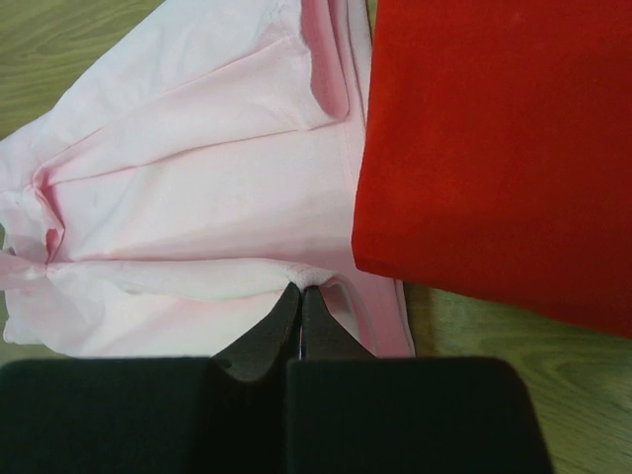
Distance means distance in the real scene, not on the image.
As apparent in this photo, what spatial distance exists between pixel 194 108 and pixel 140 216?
108 millimetres

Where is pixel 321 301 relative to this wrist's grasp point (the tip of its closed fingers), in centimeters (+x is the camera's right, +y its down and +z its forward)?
(0.7, 0.0, -2.7)

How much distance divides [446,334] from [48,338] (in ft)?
1.522

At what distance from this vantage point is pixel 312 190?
0.199 m

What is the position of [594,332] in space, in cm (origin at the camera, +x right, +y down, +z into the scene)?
(9.8, 3.3, 13.6)

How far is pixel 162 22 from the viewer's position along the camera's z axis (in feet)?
0.748

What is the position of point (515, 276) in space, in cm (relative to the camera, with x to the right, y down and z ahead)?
(6.3, 1.2, 12.3)

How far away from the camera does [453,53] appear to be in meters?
0.123

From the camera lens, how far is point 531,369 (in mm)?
151

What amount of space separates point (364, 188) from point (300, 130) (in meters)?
0.067

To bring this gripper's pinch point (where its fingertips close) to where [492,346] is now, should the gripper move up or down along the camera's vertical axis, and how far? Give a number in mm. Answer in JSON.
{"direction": "down", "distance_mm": 24}

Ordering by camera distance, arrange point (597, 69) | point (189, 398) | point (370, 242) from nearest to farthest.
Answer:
point (189, 398) < point (597, 69) < point (370, 242)

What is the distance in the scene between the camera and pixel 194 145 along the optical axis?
0.793ft

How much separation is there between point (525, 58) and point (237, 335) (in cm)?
21.1

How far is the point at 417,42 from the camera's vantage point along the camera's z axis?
129 mm

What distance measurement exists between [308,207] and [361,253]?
0.186 ft

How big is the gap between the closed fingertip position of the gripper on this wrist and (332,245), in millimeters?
54

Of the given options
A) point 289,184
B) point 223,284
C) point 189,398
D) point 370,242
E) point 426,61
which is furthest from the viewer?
point 223,284

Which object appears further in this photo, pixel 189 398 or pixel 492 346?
pixel 492 346

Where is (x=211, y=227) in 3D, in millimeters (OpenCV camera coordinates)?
(-69, -7, 249)

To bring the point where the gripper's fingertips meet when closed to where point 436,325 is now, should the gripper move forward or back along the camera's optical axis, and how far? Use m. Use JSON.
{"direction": "forward", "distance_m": 0.023}

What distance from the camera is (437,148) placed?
0.428ft

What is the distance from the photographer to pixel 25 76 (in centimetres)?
39.6

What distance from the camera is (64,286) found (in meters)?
0.396

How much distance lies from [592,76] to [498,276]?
0.063 metres

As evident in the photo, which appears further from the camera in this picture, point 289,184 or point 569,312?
point 289,184

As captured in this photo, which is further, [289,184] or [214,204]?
[214,204]
